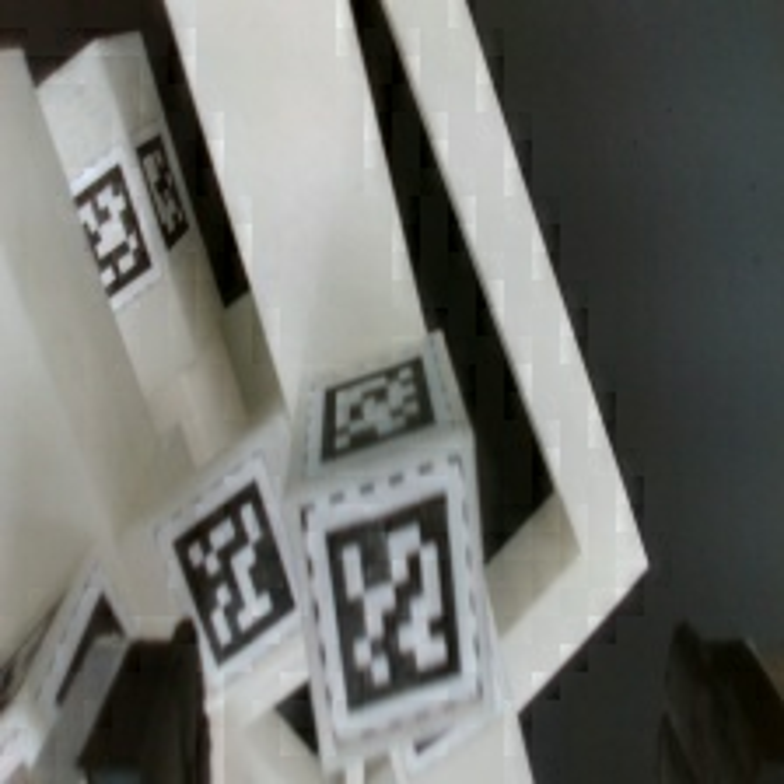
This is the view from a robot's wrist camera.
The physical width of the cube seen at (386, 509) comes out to 3.1 centimeters.
